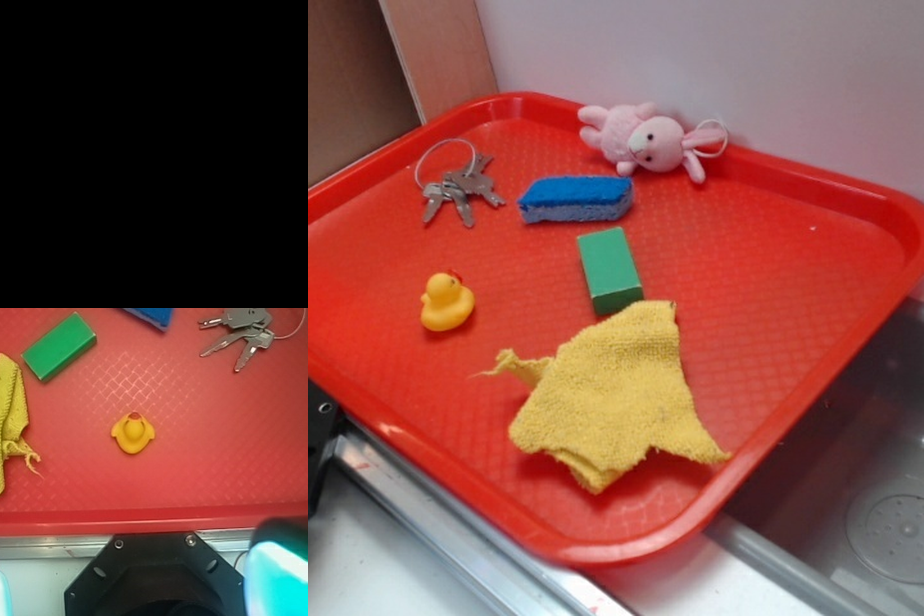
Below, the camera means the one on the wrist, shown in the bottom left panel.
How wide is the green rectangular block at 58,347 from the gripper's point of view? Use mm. 31 mm
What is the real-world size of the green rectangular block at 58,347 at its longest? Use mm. 60 mm
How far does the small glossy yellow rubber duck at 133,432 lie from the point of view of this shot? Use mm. 256 mm
